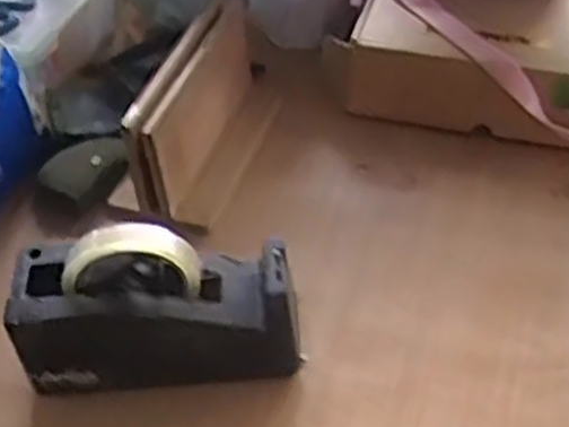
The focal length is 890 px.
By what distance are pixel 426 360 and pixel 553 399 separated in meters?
0.10

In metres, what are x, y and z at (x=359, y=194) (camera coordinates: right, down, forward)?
(0.071, -0.017, 0.836)

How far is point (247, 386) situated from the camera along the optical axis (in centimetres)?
68.2

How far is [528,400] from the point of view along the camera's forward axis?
67.2cm

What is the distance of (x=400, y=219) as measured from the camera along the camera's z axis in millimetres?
814

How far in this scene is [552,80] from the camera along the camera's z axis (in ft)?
2.80

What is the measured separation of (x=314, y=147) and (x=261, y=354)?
0.26 meters

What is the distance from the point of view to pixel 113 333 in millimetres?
642

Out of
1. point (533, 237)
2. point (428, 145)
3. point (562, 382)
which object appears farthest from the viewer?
point (428, 145)

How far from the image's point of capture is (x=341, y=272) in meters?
0.77

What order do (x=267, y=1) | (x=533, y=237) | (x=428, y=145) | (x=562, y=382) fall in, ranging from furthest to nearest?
(x=267, y=1), (x=428, y=145), (x=533, y=237), (x=562, y=382)

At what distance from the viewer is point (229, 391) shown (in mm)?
679

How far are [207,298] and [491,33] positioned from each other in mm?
423

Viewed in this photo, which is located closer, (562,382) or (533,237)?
(562,382)

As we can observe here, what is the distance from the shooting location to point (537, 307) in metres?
0.74

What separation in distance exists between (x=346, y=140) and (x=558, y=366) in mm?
311

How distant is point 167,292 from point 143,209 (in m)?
0.17

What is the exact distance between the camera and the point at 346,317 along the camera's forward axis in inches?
28.87

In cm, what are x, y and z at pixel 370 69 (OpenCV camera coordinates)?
(8.6, -14.3, 88.4)

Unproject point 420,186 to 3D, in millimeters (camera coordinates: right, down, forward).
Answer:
(129, -25, 843)

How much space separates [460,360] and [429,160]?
0.23 metres

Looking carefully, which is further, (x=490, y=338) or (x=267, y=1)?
(x=267, y=1)
